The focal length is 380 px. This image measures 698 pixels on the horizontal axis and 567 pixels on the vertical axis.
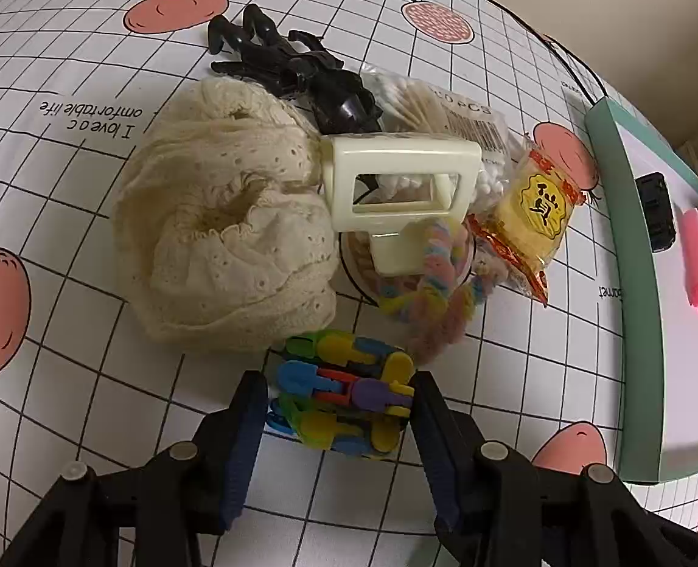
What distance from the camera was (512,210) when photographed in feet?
0.515

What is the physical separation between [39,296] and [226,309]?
0.273 ft

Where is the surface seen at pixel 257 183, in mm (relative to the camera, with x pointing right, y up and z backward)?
(-28, 31, -109)

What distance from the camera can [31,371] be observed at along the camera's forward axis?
0.097 meters

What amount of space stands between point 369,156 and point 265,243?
0.042m

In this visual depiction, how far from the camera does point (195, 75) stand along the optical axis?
15.8 cm

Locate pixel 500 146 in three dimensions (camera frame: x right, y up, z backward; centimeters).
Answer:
(7.3, 6.6, -16.1)

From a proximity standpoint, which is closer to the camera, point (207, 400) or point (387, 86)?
point (207, 400)

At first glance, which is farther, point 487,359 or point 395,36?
point 395,36

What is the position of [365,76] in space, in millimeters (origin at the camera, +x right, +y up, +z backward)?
(9, 107, -172)

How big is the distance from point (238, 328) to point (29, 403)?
90 millimetres

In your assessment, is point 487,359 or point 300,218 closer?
point 300,218

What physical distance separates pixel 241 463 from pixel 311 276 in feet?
0.181

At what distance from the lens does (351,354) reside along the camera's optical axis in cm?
11.2

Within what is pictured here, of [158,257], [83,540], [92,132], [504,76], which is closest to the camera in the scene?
[83,540]

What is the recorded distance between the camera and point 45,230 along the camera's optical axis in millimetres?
114

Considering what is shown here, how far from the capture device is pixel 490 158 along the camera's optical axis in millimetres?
155

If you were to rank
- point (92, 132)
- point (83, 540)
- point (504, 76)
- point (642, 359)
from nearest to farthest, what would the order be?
point (83, 540) < point (92, 132) < point (642, 359) < point (504, 76)

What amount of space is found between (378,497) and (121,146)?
0.180 meters

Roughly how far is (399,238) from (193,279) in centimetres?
7.4

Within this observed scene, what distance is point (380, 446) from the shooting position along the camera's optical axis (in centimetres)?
10.2

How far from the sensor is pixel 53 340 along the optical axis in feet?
0.340

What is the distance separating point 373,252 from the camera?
0.453 ft
